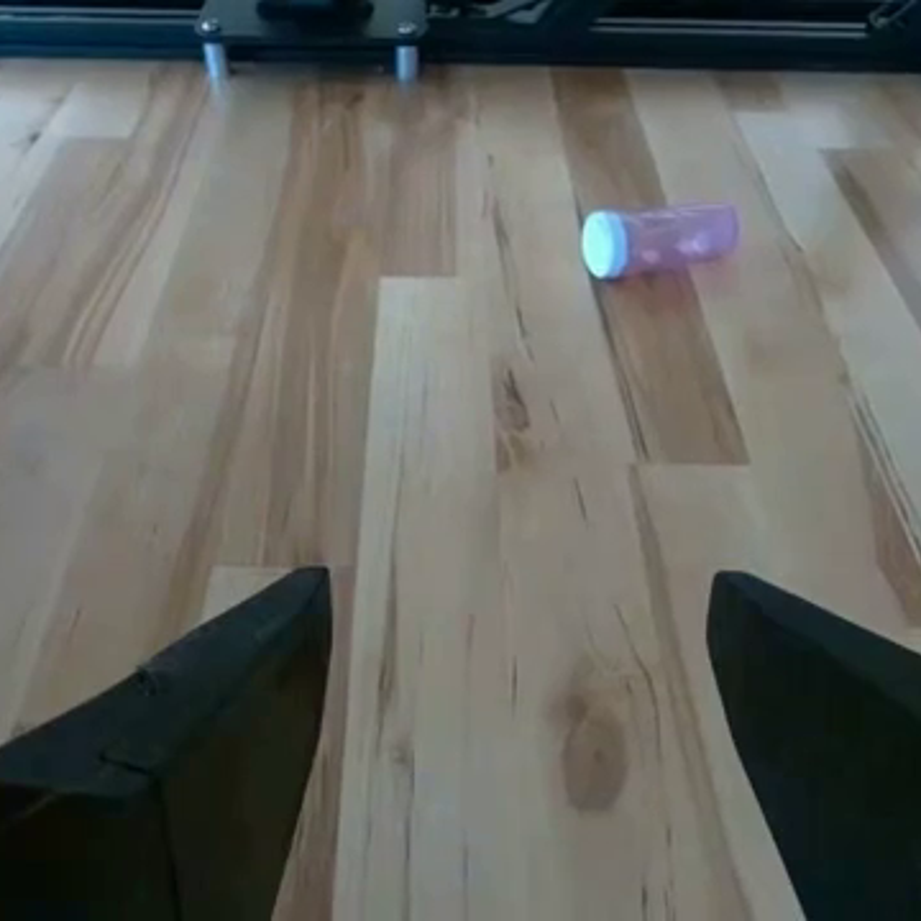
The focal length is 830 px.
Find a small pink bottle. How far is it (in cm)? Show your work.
Position in the image: (635, 241)
Opposite edges: (581, 245), (737, 236)
Apparent size = √((737 - 581)² + (245 - 236)²) = 156 px
Actual size ≈ 6.9 cm
Depth = focal length × actual size / apparent size = 830 × 6.9 / 156 = 36.7 cm
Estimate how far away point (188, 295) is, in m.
0.333
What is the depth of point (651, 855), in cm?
20.0
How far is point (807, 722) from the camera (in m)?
0.083
